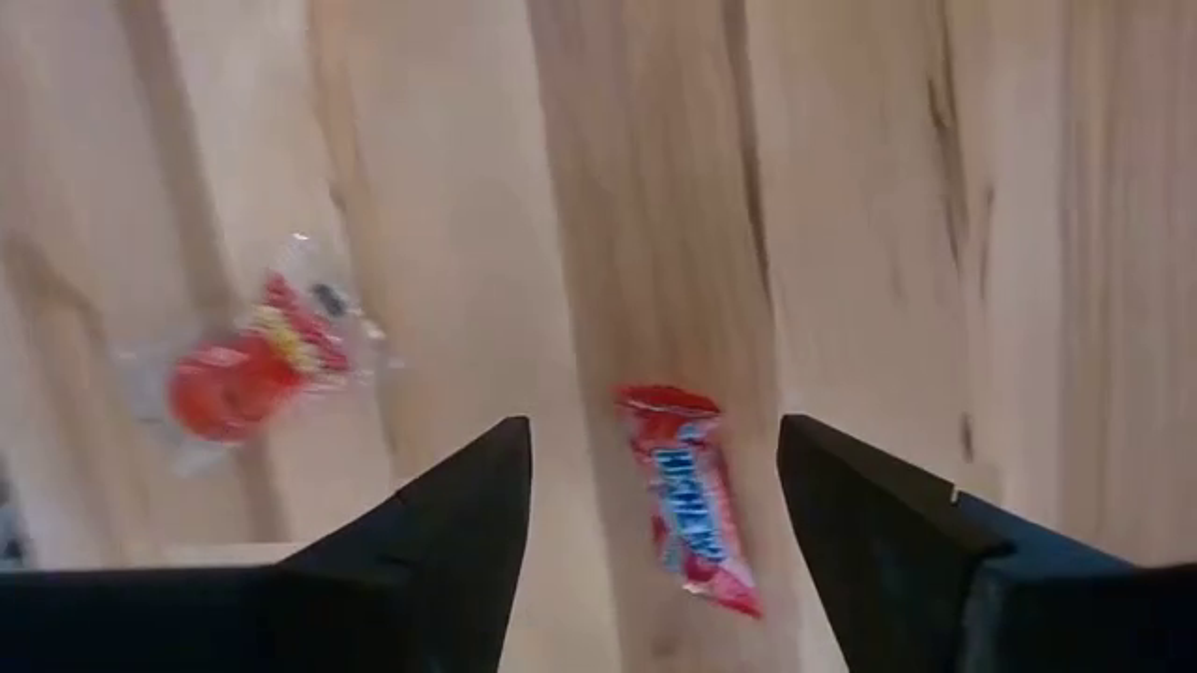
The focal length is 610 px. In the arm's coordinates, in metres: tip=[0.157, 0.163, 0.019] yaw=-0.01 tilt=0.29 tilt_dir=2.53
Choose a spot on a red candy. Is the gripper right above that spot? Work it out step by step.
Red candy: pixel (691, 496)
Where the gripper would land: (688, 397)
Error right in the image ~ 0.001 m
Error up in the image ~ -0.023 m
Image right, in the arm's axes = (cos(yaw), sin(yaw)) = (cos(-0.01), sin(-0.01)) = (1.000, -0.010)
Image up, in the arm's axes = (-sin(yaw), cos(yaw)) = (0.010, 1.000)
Move = error right * image right + error up * image up = 0.001 * (1.000, -0.010) + (-0.023) * (0.010, 1.000) = (0.001, -0.023) m
Target = tip + move = (0.157, 0.163) + (0.001, -0.023) = (0.158, 0.140) m
Distance to move = sqrt(0.001**2 + (-0.023)**2) = 0.023 m
Lined up (within 0.02 m)? 0.023 >= 0.02, so no
